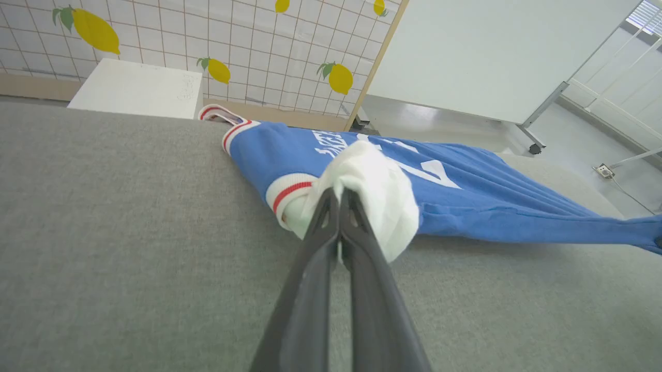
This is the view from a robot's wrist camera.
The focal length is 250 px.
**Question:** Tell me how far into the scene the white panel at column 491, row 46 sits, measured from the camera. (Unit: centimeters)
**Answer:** 100.6

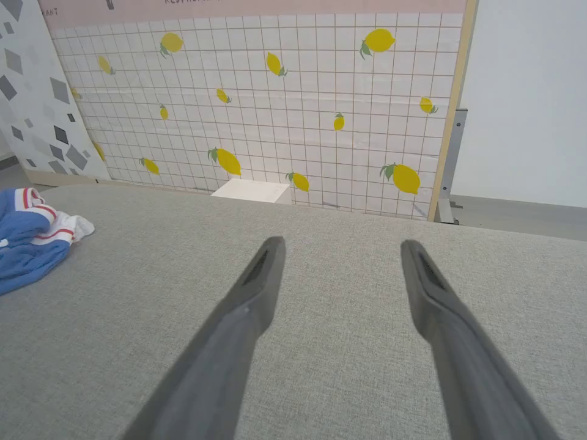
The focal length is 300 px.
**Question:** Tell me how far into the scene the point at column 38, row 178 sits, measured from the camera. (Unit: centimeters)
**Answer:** 151.4

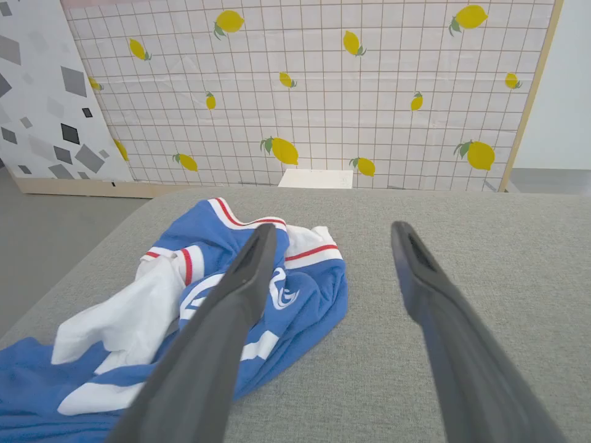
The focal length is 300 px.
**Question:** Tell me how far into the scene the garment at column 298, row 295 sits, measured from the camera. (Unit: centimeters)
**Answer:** 22.7

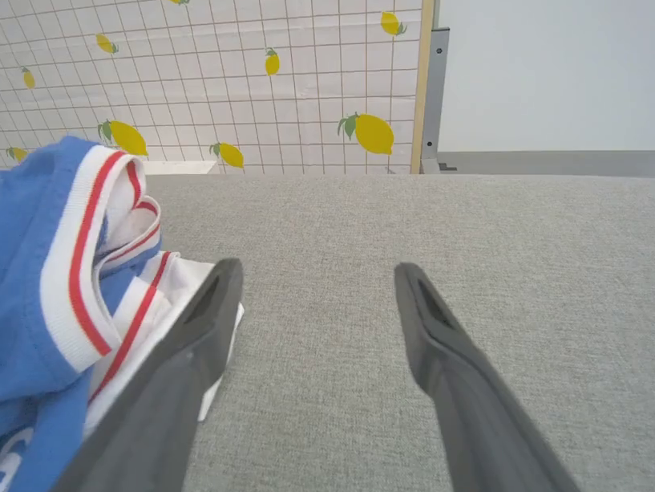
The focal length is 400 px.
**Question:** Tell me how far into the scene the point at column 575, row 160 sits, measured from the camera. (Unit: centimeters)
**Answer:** 102.7

